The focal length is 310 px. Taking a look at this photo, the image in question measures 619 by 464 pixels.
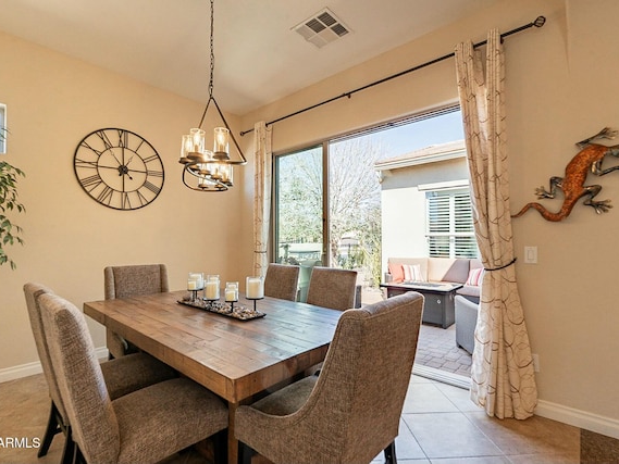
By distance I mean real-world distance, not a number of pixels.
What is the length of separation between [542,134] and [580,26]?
69cm

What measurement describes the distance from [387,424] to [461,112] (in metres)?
2.21

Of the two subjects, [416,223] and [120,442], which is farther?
[416,223]

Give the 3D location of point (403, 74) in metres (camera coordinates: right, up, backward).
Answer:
(0.87, 1.47, -2.87)

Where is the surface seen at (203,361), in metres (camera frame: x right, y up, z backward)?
(-0.43, -0.53, -1.26)

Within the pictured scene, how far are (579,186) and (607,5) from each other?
1132mm

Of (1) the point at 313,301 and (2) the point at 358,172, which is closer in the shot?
(1) the point at 313,301

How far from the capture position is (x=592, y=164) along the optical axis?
198 cm

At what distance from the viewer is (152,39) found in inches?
111

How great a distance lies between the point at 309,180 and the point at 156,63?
2.08m

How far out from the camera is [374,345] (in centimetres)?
100

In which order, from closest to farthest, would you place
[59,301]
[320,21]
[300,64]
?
[59,301], [320,21], [300,64]

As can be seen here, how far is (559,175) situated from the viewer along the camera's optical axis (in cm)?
211

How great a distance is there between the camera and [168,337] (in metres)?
1.55

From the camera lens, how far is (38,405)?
2.29 m

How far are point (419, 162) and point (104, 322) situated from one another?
5.76 meters

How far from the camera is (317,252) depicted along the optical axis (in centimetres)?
385

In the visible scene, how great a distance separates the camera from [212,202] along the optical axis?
4.26 metres

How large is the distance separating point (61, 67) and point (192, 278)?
2.62 meters

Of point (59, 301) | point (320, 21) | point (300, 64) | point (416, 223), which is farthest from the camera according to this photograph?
point (416, 223)

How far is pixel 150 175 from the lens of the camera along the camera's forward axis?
12.0ft

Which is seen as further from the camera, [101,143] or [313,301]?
[101,143]

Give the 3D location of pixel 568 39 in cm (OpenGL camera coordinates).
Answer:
(174, 129, -207)
